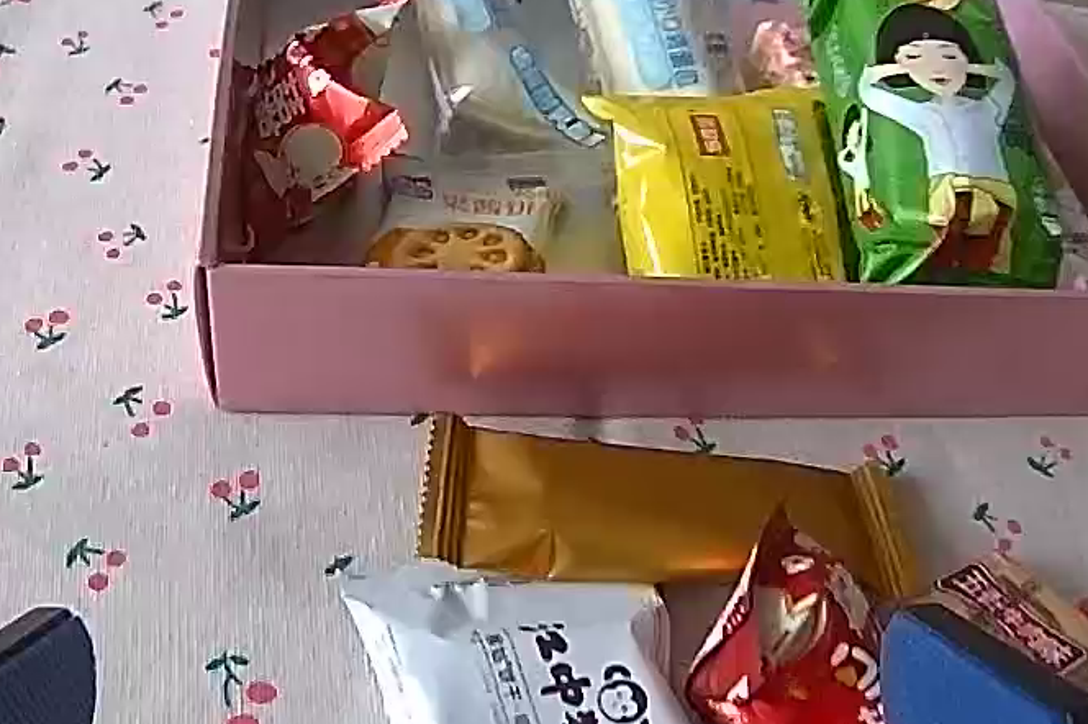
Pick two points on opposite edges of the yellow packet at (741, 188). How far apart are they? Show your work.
Physical size ≈ 5.3 cm
Edges: (617, 194), (828, 184)
Apparent size = √((828 - 617)² + (194 - 184)²) = 211 px
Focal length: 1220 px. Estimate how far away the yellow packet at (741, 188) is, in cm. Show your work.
Depth = focal length · physical size / apparent size = 1220 · 5.3 / 211 = 30.6 cm
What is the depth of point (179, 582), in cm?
23.4
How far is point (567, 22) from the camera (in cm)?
35.7
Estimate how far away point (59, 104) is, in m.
0.329
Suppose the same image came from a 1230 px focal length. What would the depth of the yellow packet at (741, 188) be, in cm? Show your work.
Depth = focal length · physical size / apparent size = 1230 · 5.3 / 211 = 30.9 cm
